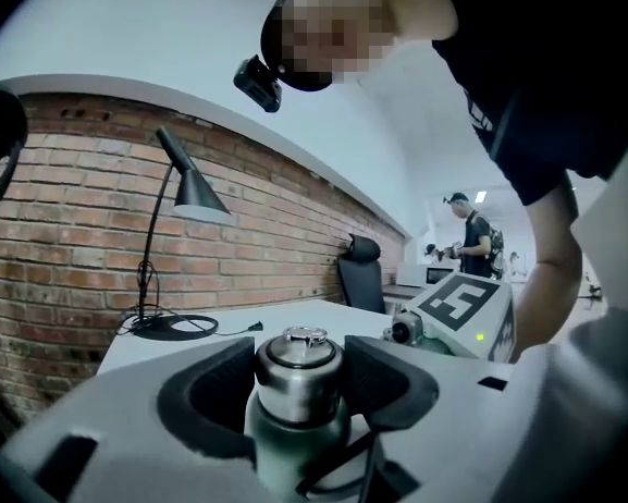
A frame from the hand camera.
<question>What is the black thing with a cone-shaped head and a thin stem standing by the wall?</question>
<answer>It is a desk lamp.</answer>
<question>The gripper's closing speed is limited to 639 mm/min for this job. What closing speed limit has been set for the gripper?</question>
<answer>The gripper's closing speed is limited to 639 mm/min.</answer>
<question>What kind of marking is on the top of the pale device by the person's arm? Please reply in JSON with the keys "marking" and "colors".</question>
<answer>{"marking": "square blocky fiducial-style marker", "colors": ["black", "white"]}</answer>
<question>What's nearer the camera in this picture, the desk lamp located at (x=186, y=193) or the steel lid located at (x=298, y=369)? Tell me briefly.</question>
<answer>The steel lid, I think.</answer>
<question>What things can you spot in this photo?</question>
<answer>I can see a metal-topped bottle between gripper jaws, a desk lamp, a white table, an office chair, a brick wall, a handheld device with a marker on it, and a few people.</answer>
